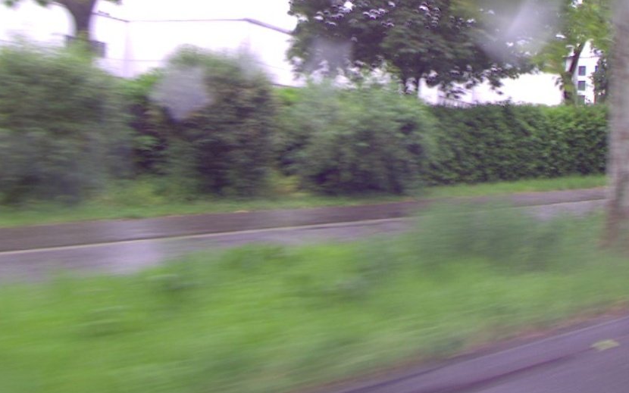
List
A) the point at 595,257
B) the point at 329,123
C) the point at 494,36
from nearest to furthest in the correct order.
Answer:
1. the point at 595,257
2. the point at 329,123
3. the point at 494,36

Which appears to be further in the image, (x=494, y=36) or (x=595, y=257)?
(x=494, y=36)

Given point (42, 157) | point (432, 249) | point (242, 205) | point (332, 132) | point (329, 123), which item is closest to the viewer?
point (432, 249)

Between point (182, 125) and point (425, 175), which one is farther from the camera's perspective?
point (425, 175)

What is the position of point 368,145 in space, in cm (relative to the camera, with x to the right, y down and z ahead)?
(114, -102, 1554)

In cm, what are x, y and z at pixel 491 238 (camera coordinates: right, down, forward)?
(192, 44, 804)

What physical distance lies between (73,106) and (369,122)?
5.71 m

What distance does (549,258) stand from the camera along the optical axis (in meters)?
8.16

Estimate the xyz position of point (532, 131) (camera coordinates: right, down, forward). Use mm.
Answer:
(6993, -1988, 23468)

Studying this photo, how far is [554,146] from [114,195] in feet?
52.0

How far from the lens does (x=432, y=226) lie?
28.2 ft

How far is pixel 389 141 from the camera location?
1602 centimetres

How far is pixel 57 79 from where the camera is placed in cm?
1220

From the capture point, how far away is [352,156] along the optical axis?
1506cm

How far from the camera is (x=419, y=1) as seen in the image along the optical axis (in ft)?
69.8

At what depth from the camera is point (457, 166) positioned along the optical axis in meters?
21.5

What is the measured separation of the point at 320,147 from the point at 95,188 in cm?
458

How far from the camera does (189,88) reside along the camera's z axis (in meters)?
13.6

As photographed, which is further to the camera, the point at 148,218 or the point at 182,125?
the point at 182,125

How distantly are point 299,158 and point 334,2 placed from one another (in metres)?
9.96

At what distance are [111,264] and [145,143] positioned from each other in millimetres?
8563

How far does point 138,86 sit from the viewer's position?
1630cm

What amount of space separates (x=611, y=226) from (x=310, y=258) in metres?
4.29
